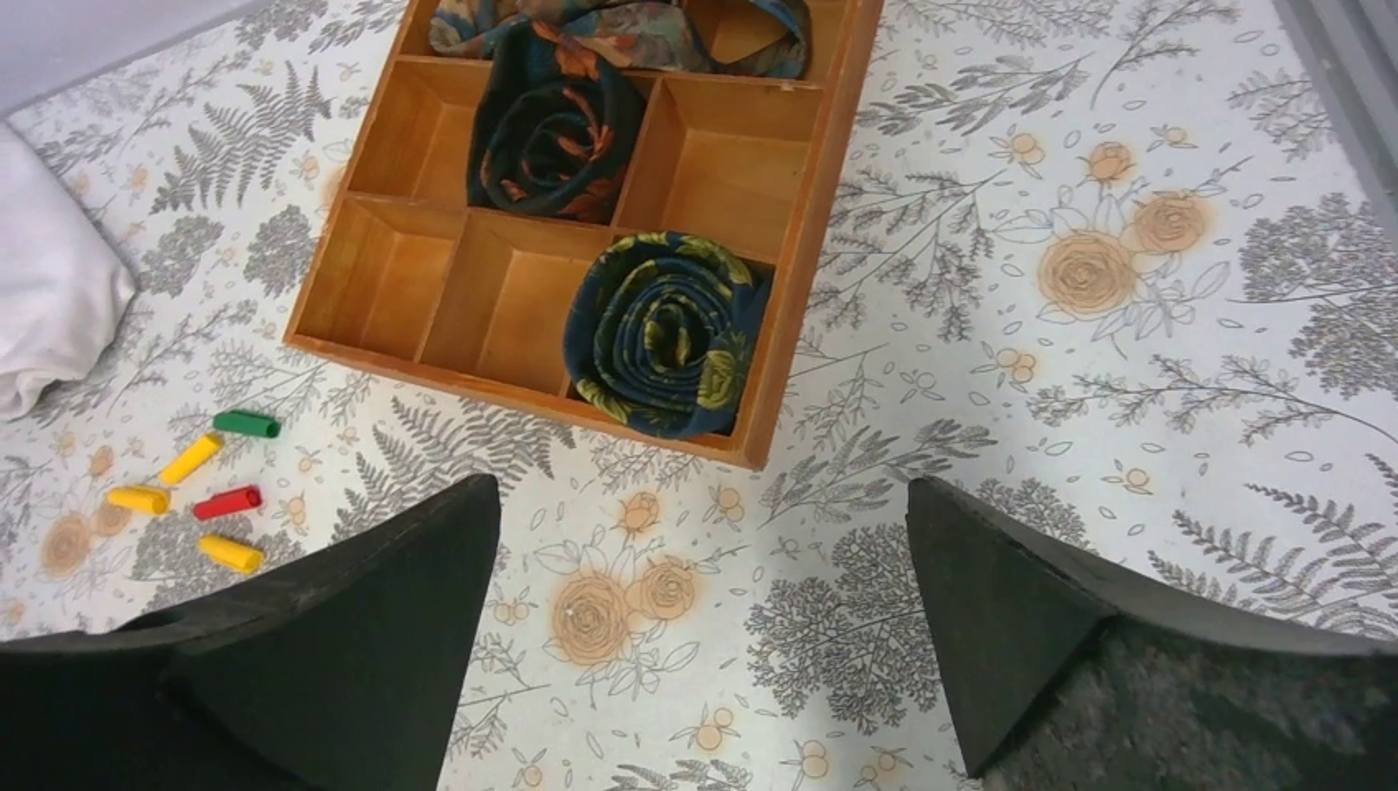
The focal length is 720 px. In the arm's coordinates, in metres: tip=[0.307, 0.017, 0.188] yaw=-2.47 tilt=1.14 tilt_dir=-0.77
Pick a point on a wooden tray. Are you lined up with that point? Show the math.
Wooden tray: pixel (811, 264)
Where the gripper would land, going straight down: (820, 538)
Error right in the picture ~ 0.003 m
Error up in the picture ~ 0.127 m
Picture right, in the arm's axes = (cos(yaw), sin(yaw)) = (cos(-2.47), sin(-2.47)) = (-0.783, -0.622)
Picture up, in the arm's axes = (-sin(yaw), cos(yaw)) = (0.622, -0.783)
Move = error right * picture right + error up * picture up = 0.003 * (-0.783, -0.622) + 0.127 * (0.622, -0.783) = (0.077, -0.101) m
Target = tip + move = (0.307, 0.017) + (0.077, -0.101) = (0.384, -0.084) m
Length of the move = sqrt(0.077**2 + (-0.101)**2) = 0.127 m
Lined up (within 0.02 m)? 0.127 >= 0.02, so no
